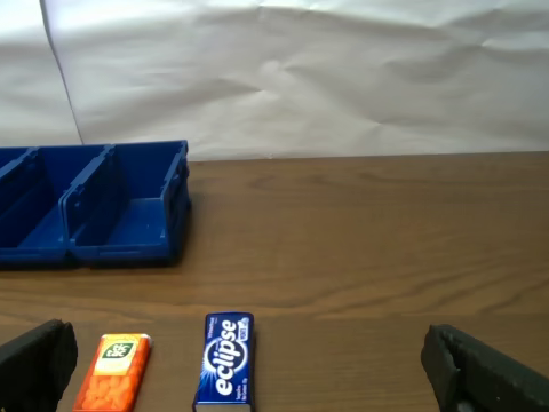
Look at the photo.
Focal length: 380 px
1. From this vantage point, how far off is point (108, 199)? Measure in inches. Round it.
Close to 16 inches.
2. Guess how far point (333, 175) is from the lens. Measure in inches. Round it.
The depth is 22 inches.
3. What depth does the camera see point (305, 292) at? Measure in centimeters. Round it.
Maybe 34 centimeters.
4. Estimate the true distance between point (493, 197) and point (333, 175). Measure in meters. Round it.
It's about 0.21 meters.
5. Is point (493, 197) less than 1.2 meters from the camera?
yes
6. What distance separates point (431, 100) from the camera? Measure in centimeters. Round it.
About 56 centimeters from the camera.
